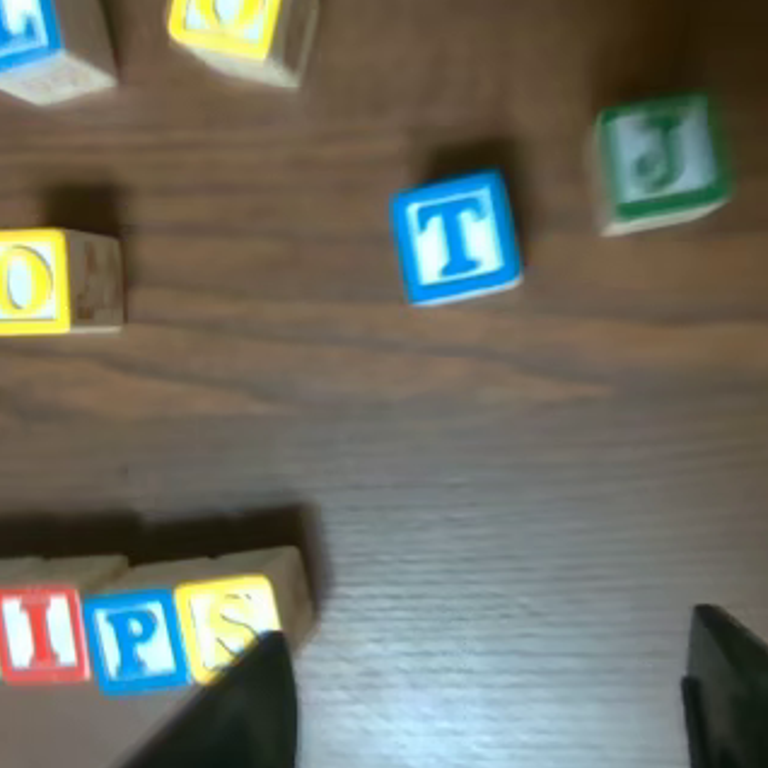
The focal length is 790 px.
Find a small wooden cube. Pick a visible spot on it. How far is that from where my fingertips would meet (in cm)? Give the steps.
Where the fingertips would meet: pixel (466, 689), depth ~ 9.5 cm
Small wooden cube: pixel (49, 288), depth ~ 22.4 cm
Ahead = object depth - fingertip depth = 22.4 - 9.5 = 12.9 cm
Right of the fingertips ~ -12.0 cm
Down from the fingertips ~ -6.7 cm
Distance = sqrt(ahead**2 + right**2 + down**2) = sqrt(12.9**2 + (-12.0)**2 + (-6.7)**2) = 18.8 cm
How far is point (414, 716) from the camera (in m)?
0.258
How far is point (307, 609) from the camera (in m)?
0.252
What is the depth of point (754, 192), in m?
0.231
